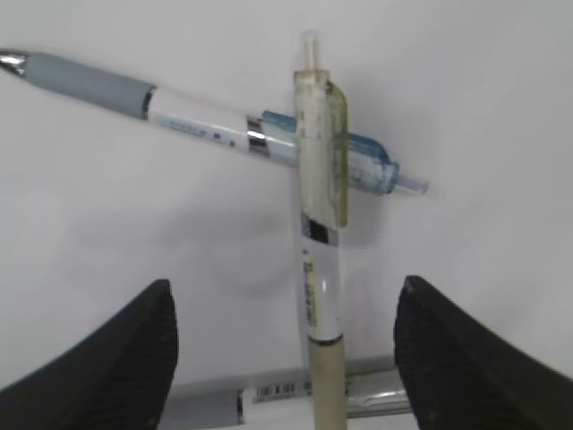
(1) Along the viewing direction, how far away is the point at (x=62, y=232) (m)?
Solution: Somewhere near 0.158 m.
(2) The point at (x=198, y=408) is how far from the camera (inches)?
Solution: Around 6.4 in.
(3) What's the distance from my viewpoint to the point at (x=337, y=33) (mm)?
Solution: Somewhere near 147 mm.
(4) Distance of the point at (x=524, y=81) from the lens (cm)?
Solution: It's about 15.1 cm away.
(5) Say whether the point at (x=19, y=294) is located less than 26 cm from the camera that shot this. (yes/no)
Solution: yes
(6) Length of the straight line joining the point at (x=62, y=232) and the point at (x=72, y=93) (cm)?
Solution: It comes to 5.0 cm.
